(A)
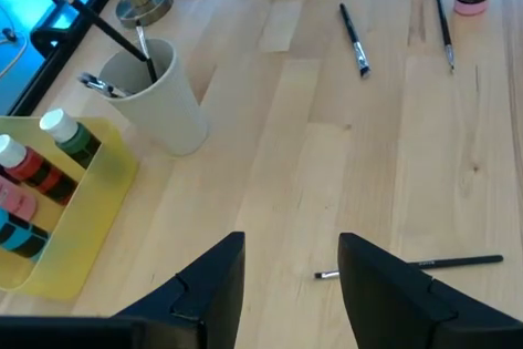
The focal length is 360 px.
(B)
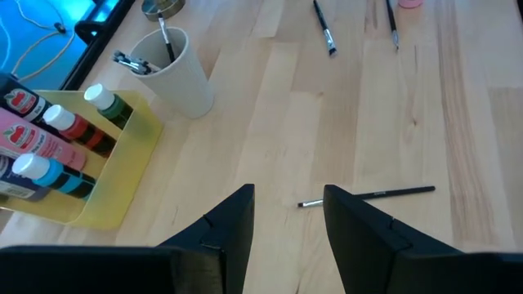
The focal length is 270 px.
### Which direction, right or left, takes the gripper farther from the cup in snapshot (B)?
Right.

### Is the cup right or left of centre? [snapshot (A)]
Left.

